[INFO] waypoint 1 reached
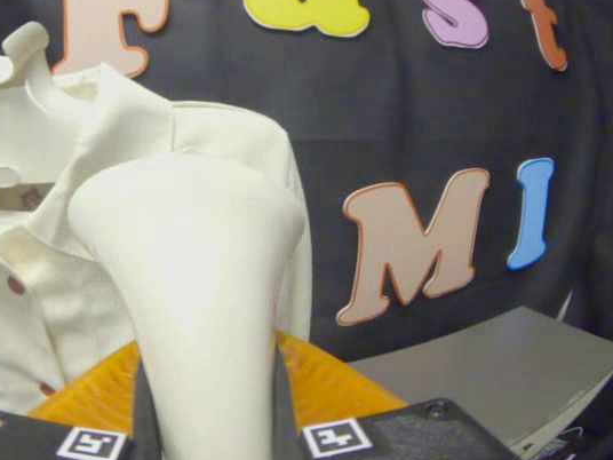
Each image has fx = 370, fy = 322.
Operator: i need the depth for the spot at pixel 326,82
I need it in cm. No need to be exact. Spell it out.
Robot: Fifty-five centimetres
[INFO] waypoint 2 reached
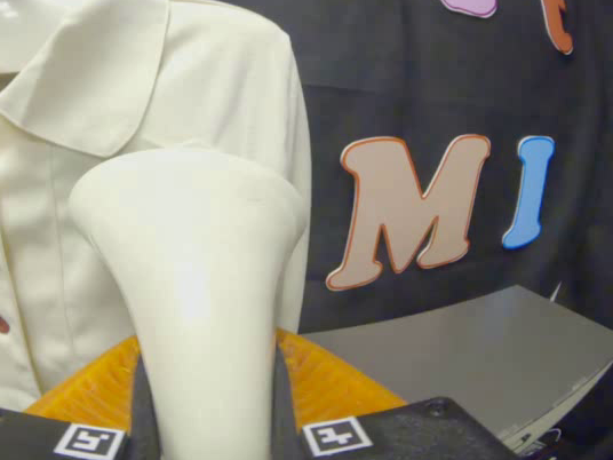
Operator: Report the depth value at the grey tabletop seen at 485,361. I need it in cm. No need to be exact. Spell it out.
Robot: Forty-one centimetres
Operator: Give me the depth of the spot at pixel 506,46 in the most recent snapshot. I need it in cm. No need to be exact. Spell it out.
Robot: Fifty-nine centimetres
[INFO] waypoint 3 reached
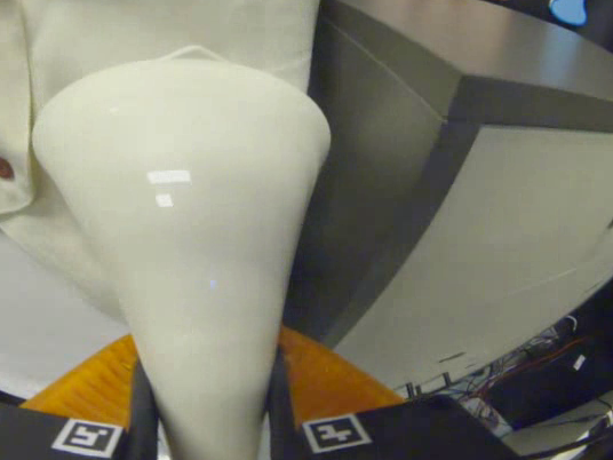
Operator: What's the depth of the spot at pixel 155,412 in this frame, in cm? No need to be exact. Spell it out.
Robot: Nine centimetres
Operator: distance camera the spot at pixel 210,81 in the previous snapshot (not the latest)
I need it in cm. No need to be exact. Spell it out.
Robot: Seventeen centimetres
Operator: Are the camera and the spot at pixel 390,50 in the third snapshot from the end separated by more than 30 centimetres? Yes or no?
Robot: Yes
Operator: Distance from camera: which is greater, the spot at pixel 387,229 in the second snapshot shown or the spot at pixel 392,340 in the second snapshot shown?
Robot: The spot at pixel 387,229 in the second snapshot shown
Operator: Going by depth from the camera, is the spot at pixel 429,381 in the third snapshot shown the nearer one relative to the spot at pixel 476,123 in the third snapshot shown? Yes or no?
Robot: No
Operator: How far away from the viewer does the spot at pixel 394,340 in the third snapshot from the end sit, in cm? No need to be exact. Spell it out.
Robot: Seventy-two centimetres
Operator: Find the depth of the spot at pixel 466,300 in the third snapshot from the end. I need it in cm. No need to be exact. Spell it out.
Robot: Seventy-six centimetres
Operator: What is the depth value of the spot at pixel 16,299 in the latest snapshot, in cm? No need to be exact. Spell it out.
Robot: Seventeen centimetres
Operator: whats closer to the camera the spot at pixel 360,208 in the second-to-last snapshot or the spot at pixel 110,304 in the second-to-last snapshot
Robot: The spot at pixel 110,304 in the second-to-last snapshot
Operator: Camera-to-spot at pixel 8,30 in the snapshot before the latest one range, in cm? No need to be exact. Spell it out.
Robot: Twelve centimetres
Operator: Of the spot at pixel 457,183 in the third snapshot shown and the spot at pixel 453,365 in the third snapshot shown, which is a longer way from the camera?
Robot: The spot at pixel 453,365 in the third snapshot shown
